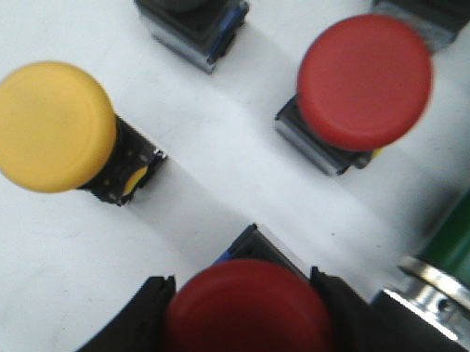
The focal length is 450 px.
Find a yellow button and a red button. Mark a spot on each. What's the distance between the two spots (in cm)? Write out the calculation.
Yellow button: at (50, 118), depth: about 13.2 cm
Red button: at (364, 78), depth: about 12.9 cm
Difference across the image: about 9.0 cm
Depth difference = 13.2 - 12.9 = 0.3 cm
Distance = sqrt(difference across the image^2 + depth difference^2) = sqrt(9.0^2 + 0.3^2) = 9.0 cm
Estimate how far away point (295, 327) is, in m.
0.094
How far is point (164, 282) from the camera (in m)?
0.116
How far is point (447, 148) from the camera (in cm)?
20.1
